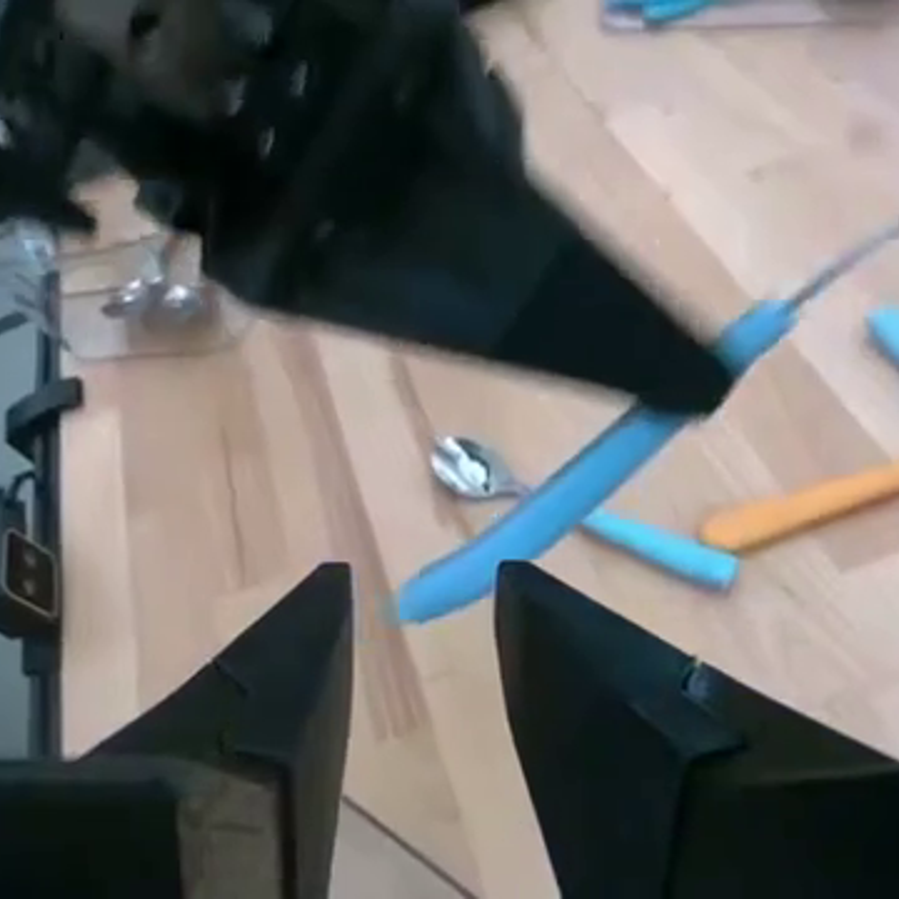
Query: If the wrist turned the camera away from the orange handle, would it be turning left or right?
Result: left
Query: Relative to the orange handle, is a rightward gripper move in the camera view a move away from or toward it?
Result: toward
